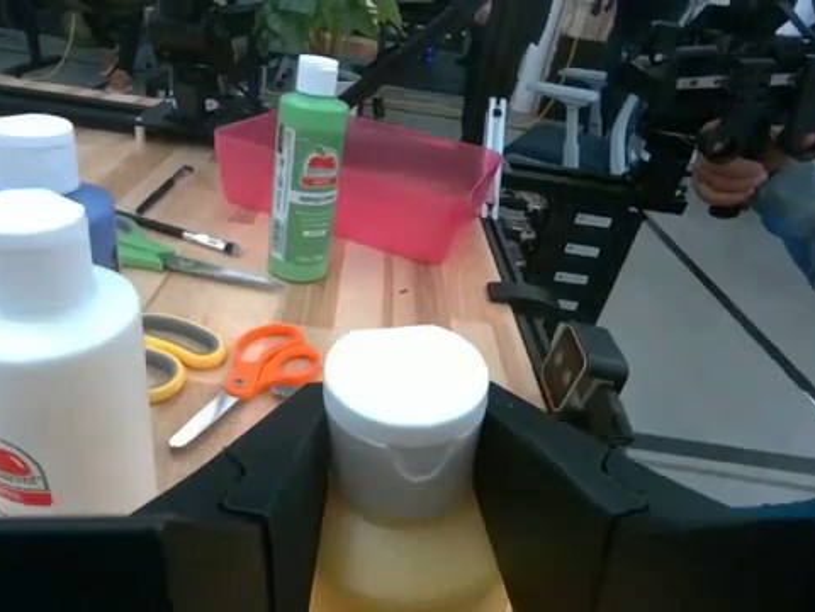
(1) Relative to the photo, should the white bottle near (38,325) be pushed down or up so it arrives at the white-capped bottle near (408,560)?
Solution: Down.
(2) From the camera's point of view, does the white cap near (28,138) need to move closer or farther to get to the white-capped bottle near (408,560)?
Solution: Closer.
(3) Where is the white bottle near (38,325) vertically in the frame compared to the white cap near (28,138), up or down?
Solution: Down.
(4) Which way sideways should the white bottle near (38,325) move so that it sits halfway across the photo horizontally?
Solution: Right.
